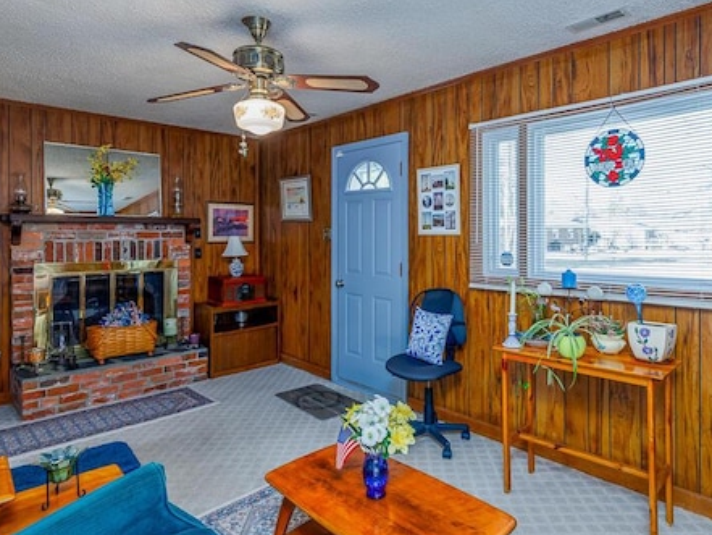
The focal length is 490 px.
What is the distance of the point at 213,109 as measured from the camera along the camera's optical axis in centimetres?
423

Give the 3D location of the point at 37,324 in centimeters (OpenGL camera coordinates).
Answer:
(-262, -45, -423)

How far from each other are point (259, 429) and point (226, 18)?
2.65 m

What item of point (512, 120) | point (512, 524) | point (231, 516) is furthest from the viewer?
point (512, 120)

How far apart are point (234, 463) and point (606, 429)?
219cm

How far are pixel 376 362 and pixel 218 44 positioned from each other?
269cm

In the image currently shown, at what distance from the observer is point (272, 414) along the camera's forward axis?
3838 millimetres

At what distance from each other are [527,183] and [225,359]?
3387mm

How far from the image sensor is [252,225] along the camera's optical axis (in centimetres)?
557

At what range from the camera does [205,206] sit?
17.1 feet

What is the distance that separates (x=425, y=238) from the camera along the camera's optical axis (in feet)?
12.2

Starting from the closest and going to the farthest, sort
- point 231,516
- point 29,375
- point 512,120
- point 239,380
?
point 231,516, point 512,120, point 29,375, point 239,380

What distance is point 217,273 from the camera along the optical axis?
538 cm

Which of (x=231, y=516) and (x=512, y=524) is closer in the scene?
(x=512, y=524)

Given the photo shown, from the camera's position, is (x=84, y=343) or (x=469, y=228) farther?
(x=84, y=343)

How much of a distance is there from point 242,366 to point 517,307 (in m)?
3.03

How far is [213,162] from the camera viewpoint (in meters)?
5.25

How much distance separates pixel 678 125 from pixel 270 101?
82.3 inches

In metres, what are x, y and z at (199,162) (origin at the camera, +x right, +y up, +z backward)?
(-1.63, 1.11, -5.15)

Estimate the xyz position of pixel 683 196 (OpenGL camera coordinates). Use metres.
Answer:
(1.69, 0.37, -2.39)

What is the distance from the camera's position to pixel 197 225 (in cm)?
500

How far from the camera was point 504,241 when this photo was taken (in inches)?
126

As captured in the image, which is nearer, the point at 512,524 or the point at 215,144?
the point at 512,524
